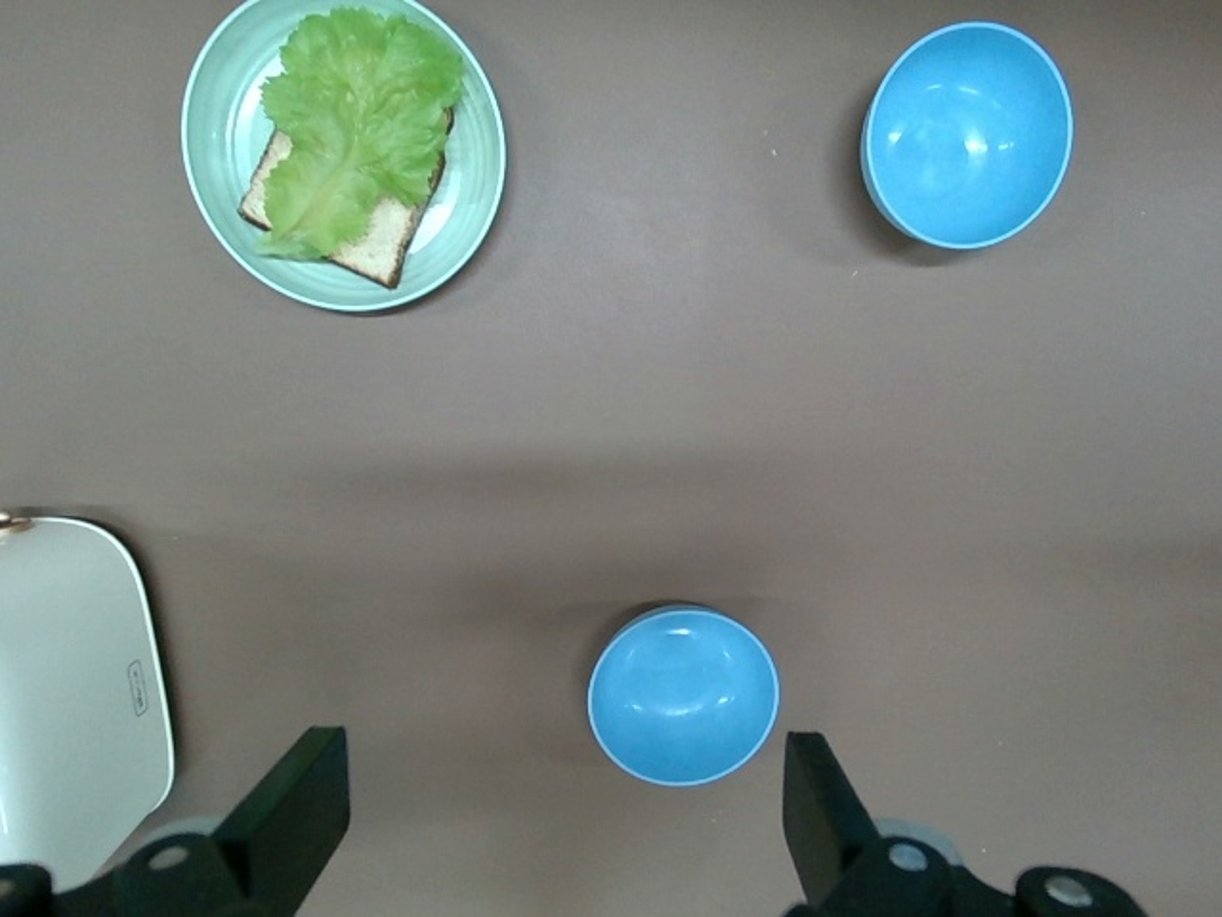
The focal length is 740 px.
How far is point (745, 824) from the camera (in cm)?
59.7
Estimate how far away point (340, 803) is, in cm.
14.8
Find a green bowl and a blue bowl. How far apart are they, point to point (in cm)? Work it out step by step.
Green bowl: at (226, 128), depth ~ 46.8 cm
Blue bowl: at (969, 123), depth ~ 50.2 cm
Offset across the image ~ 49.1 cm
Depth offset = 50.2 - 46.8 = 3.4 cm
Total distance = sqrt(offset across the image**2 + depth offset**2) = sqrt(49.1**2 + 3.4**2) = 49.2 cm
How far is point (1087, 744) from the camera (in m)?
0.604
